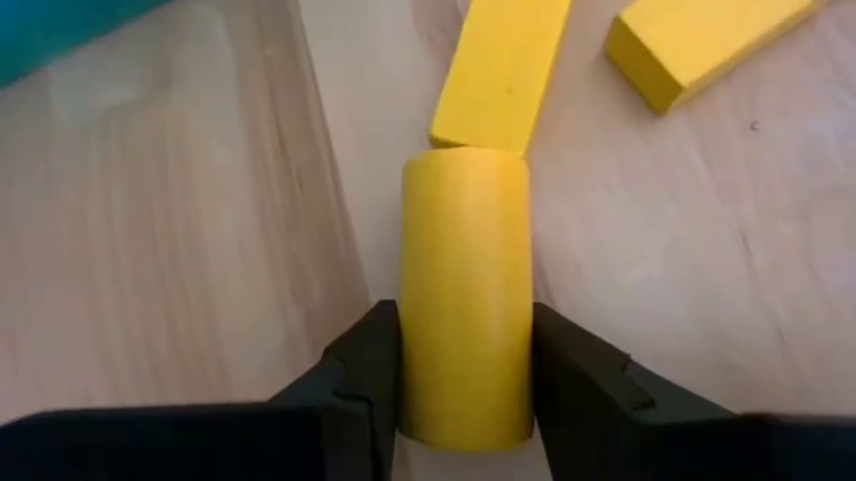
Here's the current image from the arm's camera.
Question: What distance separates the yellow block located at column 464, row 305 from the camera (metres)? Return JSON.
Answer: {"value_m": 0.085}

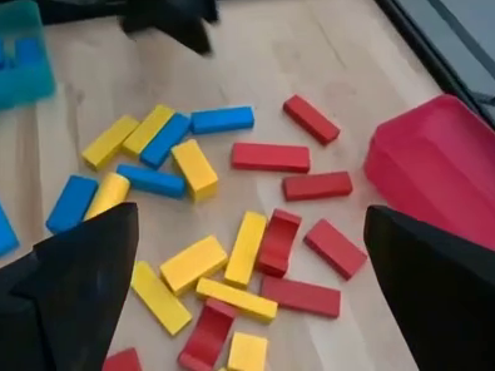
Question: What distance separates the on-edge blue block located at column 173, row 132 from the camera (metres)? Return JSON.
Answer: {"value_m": 0.490}

